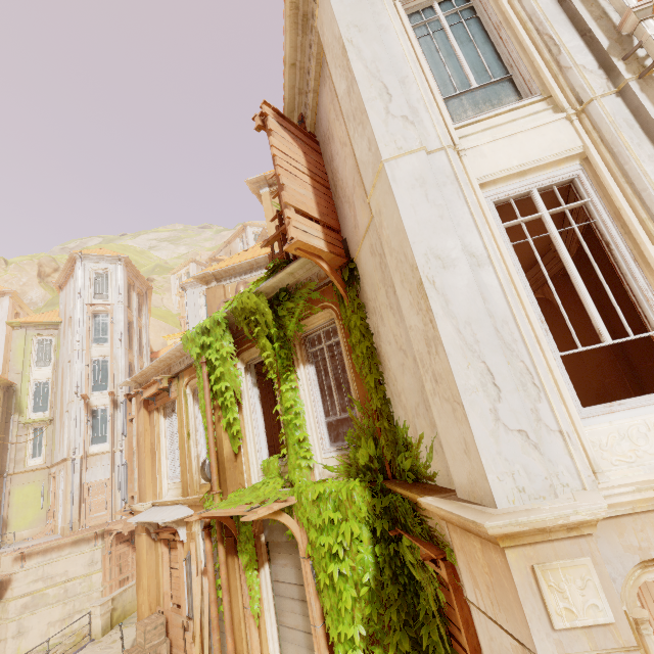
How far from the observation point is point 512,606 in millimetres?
2600

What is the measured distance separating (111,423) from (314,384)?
23611mm

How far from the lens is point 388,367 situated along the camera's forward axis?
5.29 m

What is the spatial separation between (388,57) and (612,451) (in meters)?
5.31

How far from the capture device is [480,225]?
143 inches

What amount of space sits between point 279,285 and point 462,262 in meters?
4.79

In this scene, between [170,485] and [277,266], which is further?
[170,485]

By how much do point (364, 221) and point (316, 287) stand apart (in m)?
2.02

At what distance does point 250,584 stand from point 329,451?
3.53 m

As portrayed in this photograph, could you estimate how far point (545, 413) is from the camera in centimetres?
302

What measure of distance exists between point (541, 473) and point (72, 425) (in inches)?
1136

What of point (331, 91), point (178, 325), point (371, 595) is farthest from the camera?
point (178, 325)

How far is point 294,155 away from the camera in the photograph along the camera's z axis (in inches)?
256

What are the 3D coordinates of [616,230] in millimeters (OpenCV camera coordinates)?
(3161, -1054, 3568)

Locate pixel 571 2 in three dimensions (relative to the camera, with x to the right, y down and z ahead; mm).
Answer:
(3032, -4019, 4051)

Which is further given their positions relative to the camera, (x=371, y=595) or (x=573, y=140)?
(x=371, y=595)

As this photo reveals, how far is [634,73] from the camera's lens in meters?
3.62

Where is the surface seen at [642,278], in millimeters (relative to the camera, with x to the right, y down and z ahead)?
(3271, -504, 3393)

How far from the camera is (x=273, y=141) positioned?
6.10m

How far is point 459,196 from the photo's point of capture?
12.4 ft

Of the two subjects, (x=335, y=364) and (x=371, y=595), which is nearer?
(x=371, y=595)

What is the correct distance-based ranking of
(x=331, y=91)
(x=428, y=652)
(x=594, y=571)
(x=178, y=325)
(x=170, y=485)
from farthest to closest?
(x=178, y=325) > (x=170, y=485) > (x=331, y=91) > (x=428, y=652) > (x=594, y=571)

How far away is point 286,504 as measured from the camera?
6.31 metres
